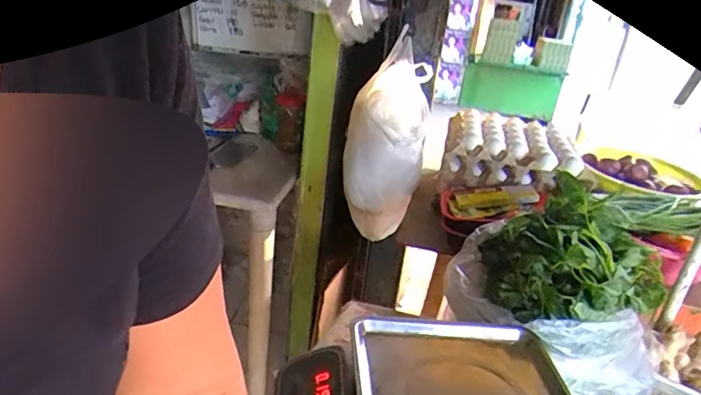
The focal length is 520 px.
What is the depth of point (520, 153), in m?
1.094
